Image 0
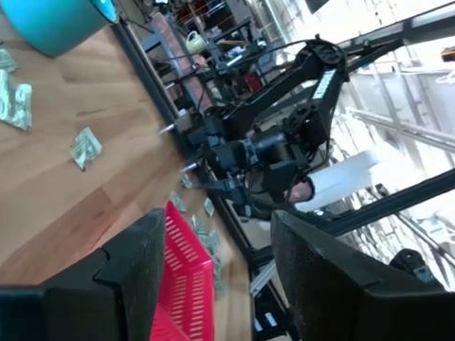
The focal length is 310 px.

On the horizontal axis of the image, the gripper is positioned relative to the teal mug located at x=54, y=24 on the right.
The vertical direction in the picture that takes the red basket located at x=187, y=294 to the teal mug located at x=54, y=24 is up.
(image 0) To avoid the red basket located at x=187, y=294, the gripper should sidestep right.
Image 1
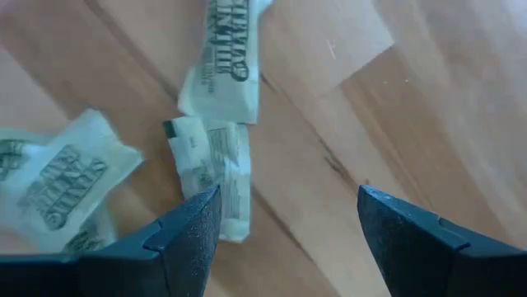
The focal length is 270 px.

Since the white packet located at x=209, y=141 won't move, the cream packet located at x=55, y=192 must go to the right in the image to meet it.
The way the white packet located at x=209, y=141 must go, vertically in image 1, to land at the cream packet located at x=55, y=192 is down.
